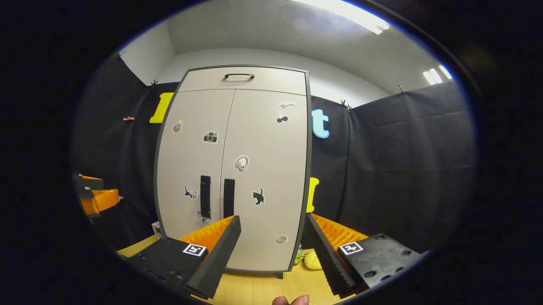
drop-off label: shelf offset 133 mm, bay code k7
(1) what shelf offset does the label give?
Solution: 133 mm
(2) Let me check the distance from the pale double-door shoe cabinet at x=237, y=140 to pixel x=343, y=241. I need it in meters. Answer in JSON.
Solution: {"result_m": 0.372}
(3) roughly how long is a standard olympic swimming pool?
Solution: 50 metres
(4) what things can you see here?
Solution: cabinet, stickers, dark handles, gripper jaws, black curtains, ceiling lights
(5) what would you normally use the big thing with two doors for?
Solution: it's normally used for storing things behind closed doors.
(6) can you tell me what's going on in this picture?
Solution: a fisheye view shows black and orange gripper jaws in front of a pale two-door cabinet with stickers on it, with black curtains around it.
